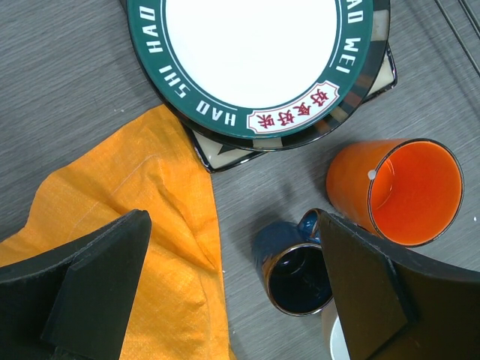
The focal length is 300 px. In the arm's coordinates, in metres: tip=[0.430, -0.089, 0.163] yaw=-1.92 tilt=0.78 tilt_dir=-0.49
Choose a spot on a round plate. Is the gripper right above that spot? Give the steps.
Round plate: at (253, 69)
Going straight down, the gripper lands at: (214, 184)
Offset right in the picture ≈ 0.033 m
Offset up in the picture ≈ 0.103 m
Picture right, in the arm's axes = (cos(yaw), sin(yaw)) = (cos(-1.92), sin(-1.92)) = (-0.342, -0.940)
Picture up, in the arm's axes = (-sin(yaw), cos(yaw)) = (0.940, -0.342)
Move = offset right × picture right + offset up × picture up = 0.033 × (-0.342, -0.940) + 0.103 × (0.940, -0.342) = (0.086, -0.066) m
Goal = tip + move = (0.430, -0.089) + (0.086, -0.066) = (0.516, -0.155) m
Distance to move = √(0.086² + (-0.066)²) = 0.108 m
Lined up (within 0.02 m)? 0.108 ≥ 0.02, so no
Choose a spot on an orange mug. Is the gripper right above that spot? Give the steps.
Orange mug: at (399, 187)
Going straight down, the gripper lands at: (214, 184)
Offset right in the picture ≈ 0.195 m
Offset up in the picture ≈ -0.006 m
Picture right, in the arm's axes = (cos(yaw), sin(yaw)) = (cos(-1.92), sin(-1.92)) = (-0.342, -0.940)
Picture up, in the arm's axes = (-sin(yaw), cos(yaw)) = (0.940, -0.342)
Move = offset right × picture right + offset up × picture up = 0.195 × (-0.342, -0.940) + (-0.006) × (0.940, -0.342) = (-0.072, -0.181) m
Goal = tip + move = (0.430, -0.089) + (-0.072, -0.181) = (0.358, -0.270) m
Distance to move = √((-0.072)² + (-0.181)²) = 0.195 m
Lined up (within 0.02 m)? 0.195 ≥ 0.02, so no
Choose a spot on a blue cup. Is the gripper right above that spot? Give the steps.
Blue cup: at (290, 266)
Going straight down, the gripper lands at: (214, 184)
Offset right in the picture ≈ 0.076 m
Offset up in the picture ≈ -0.083 m
Picture right, in the arm's axes = (cos(yaw), sin(yaw)) = (cos(-1.92), sin(-1.92)) = (-0.342, -0.940)
Picture up, in the arm's axes = (-sin(yaw), cos(yaw)) = (0.940, -0.342)
Move = offset right × picture right + offset up × picture up = 0.076 × (-0.342, -0.940) + (-0.083) × (0.940, -0.342) = (-0.104, -0.043) m
Goal = tip + move = (0.430, -0.089) + (-0.104, -0.043) = (0.326, -0.132) m
Distance to move = √((-0.104)² + (-0.043)²) = 0.113 m
Lined up (within 0.02 m)? 0.113 ≥ 0.02, so no
